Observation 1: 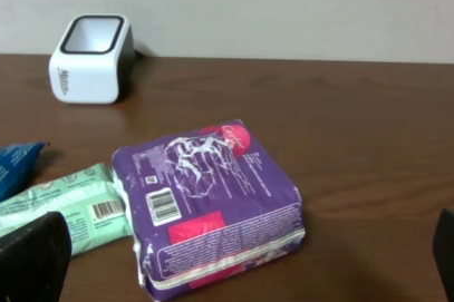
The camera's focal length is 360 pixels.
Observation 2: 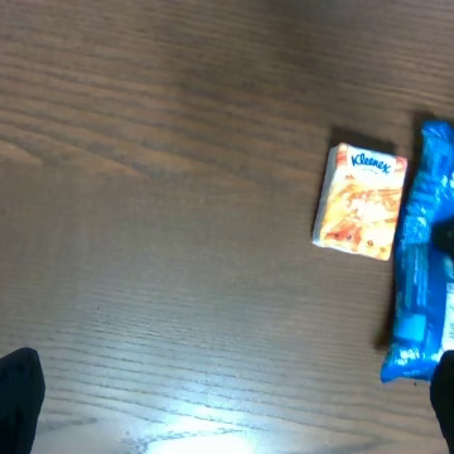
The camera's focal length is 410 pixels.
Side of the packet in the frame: right.
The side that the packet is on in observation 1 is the left.
